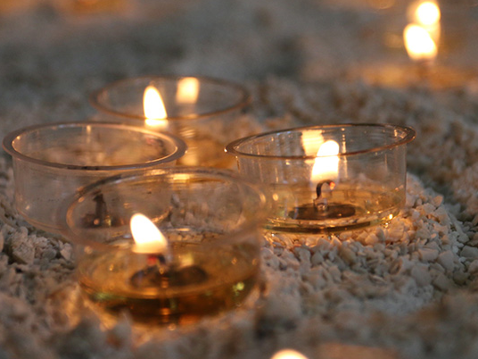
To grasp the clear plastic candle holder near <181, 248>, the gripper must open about 48 millimetres.
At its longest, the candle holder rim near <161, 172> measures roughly 53 millimetres.
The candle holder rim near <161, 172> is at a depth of 336 millimetres.
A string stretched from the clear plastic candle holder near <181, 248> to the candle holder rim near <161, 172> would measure 25 millimetres.
